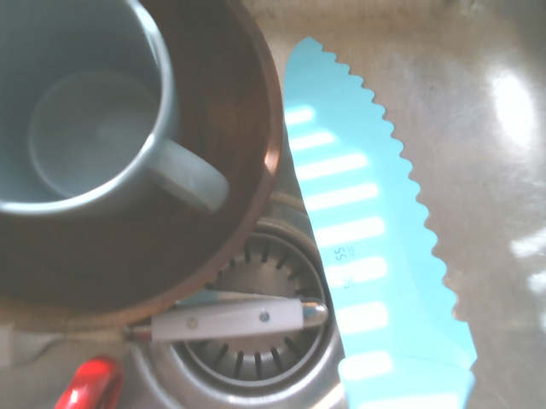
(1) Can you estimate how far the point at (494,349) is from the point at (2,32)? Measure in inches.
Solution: 10.8 inches
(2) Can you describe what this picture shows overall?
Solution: The photo looks down into a metal sink with a few kitchen items in it. A pale mug sits in a brown bowl on the left, and a bright blue piece with a wavy edge lies on the right. A white-handled utensil rests across the drain, with something red near the bottom edge.
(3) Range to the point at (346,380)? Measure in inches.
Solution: 10.5 inches
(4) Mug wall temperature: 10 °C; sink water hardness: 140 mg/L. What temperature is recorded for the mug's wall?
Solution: The mug's wall is recorded at 10 °C.
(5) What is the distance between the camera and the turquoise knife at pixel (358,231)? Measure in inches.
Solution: 11.0 inches
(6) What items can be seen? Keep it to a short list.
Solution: Mug, brown bowl, turquoise serrated tool, white-handled utensil, red object, sink drain
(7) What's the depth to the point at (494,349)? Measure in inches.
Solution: 10.6 inches
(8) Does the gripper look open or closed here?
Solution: No gripper is clearly visible
